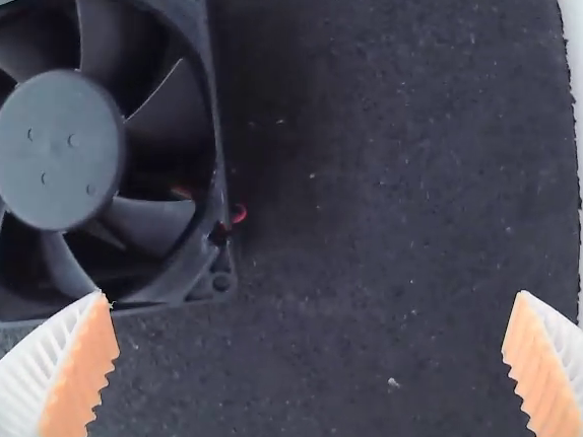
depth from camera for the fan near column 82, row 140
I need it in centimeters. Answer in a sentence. I'd say 13.5cm.
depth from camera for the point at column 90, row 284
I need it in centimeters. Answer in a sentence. I'd say 14.7cm.
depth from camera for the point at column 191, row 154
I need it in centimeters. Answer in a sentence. I'd say 14.7cm.
